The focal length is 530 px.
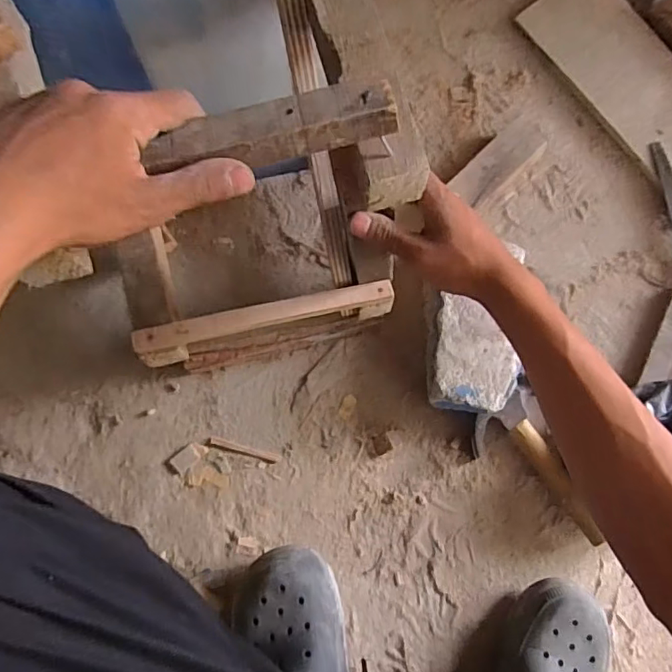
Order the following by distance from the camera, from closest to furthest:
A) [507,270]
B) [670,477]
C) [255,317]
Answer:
[670,477] < [507,270] < [255,317]

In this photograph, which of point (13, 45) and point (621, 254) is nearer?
point (13, 45)

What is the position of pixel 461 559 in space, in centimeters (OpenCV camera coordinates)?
(15.1, 26.6, 59.4)

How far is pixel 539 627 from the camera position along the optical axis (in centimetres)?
51.3

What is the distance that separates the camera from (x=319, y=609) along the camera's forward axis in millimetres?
533

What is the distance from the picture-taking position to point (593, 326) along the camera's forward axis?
25.86 inches

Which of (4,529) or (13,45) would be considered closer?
(4,529)

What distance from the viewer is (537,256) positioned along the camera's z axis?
0.69m

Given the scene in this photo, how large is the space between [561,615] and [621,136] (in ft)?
2.02

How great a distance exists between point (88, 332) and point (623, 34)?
809 mm

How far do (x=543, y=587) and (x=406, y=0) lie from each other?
2.602 feet

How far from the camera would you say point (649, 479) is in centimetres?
31.1

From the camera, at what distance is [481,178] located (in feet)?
2.26

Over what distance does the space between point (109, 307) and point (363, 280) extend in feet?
1.10

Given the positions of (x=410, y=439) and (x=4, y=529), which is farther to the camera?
(x=410, y=439)

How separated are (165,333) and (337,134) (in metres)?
0.33

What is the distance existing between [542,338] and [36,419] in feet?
1.95

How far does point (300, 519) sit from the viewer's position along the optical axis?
0.62 m

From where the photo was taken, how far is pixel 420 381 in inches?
25.73

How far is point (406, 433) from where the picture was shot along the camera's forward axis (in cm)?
63.7

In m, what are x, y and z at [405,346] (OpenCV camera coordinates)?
(0.091, 0.016, 0.659)

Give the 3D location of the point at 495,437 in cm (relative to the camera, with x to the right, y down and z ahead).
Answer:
(19.9, 12.6, 62.7)

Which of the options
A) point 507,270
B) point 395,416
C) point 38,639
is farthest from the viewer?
point 395,416
